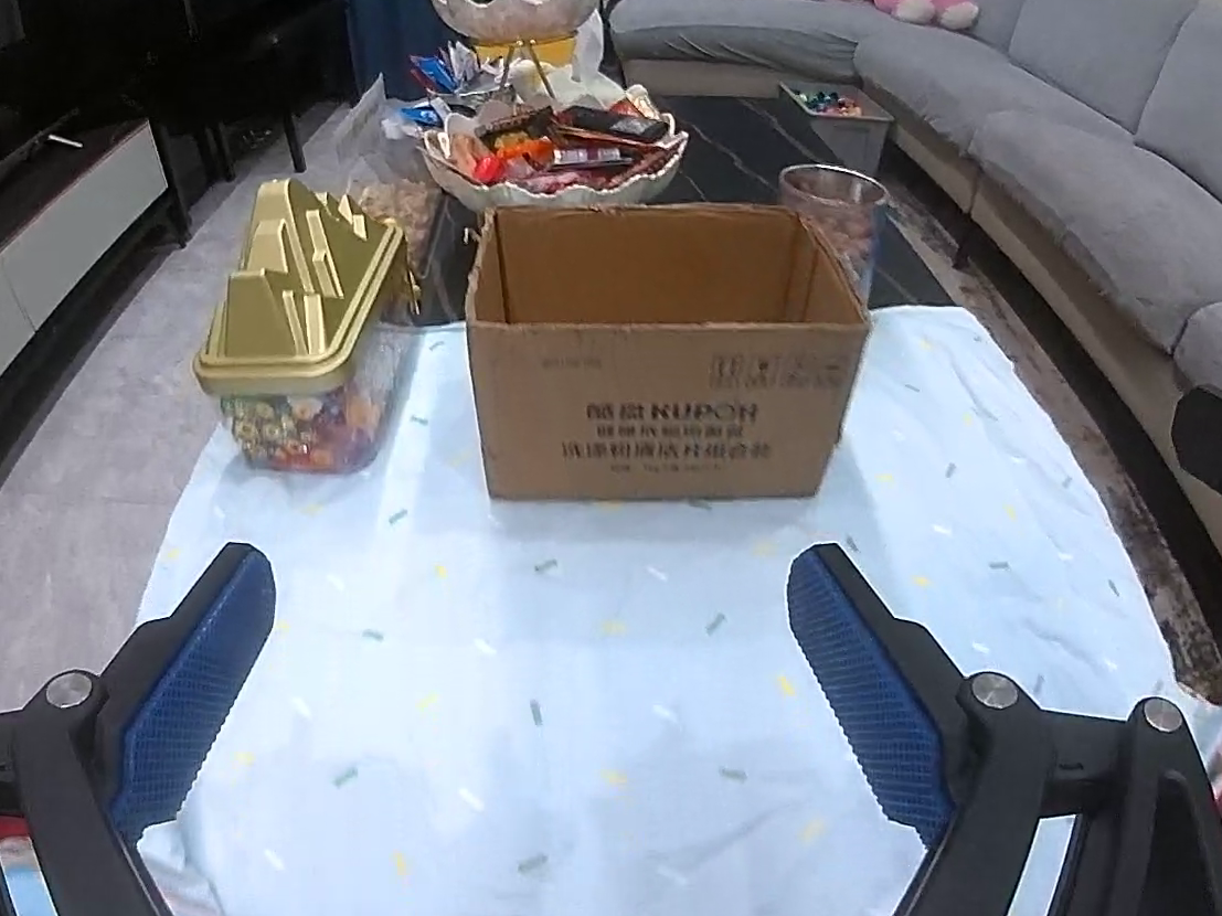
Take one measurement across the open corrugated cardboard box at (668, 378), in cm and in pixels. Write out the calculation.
Physical size ≈ 20.9 cm
Edge pixels: (666, 206), (670, 500)
Size in pixels = √((670 - 666)² + (500 - 206)²) = 294 px
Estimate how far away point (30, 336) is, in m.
1.134
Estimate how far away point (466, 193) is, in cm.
65.0
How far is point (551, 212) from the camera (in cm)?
48.4
